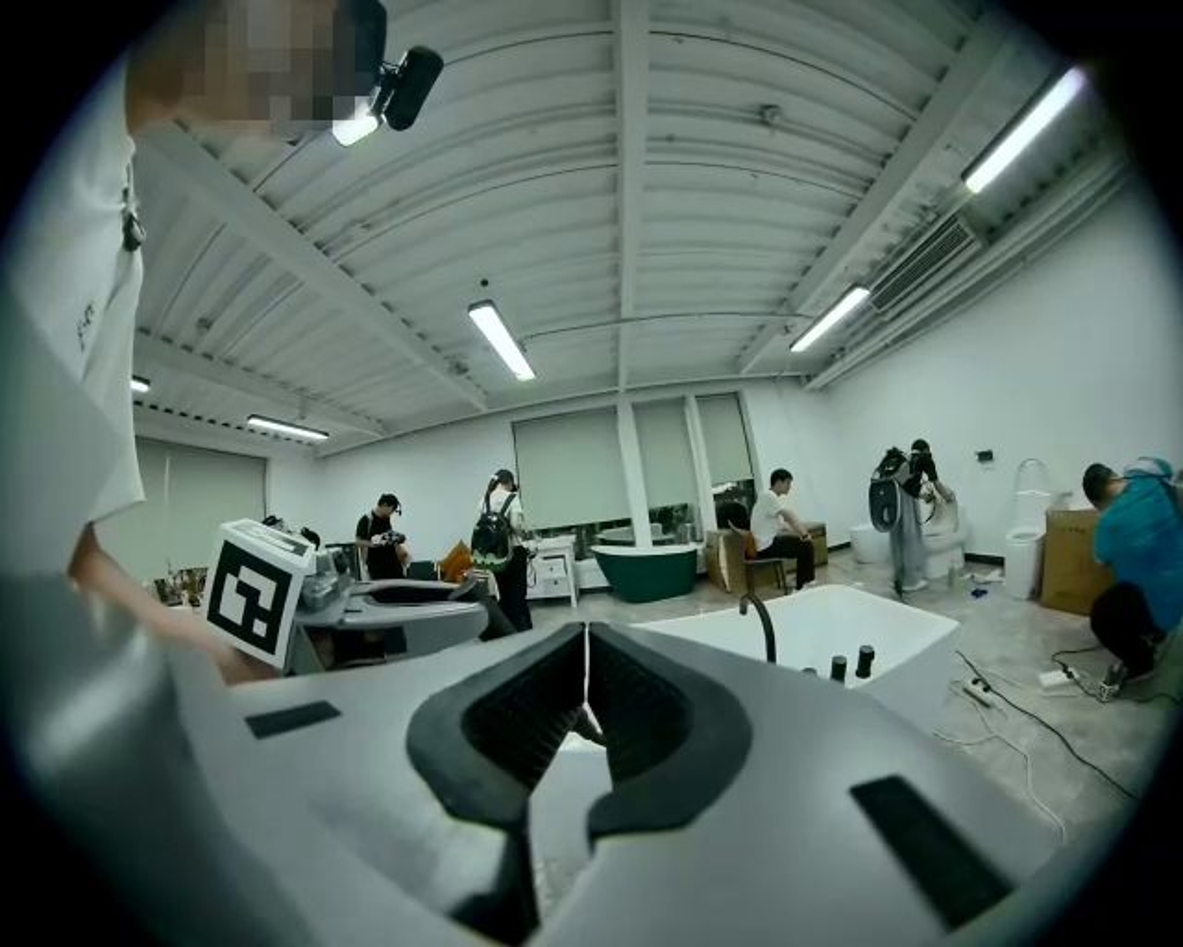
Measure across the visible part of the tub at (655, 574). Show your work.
Actual span ≈ 101.1 cm
Edges: (605, 574), (696, 572)
Span in the image = √((696 - 605)² + (574 - 572)²) = 91 px
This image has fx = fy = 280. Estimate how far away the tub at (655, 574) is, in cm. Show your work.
Distance = focal length · actual span / span in the image = 280 · 101.1 / 91 = 311.1 cm
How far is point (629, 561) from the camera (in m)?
2.844
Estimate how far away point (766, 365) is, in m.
3.273
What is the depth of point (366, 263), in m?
1.202
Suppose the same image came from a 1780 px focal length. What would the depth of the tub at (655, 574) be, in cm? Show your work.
Distance = focal length · actual span / span in the image = 1780 · 101.1 / 91 = 1977.6 cm
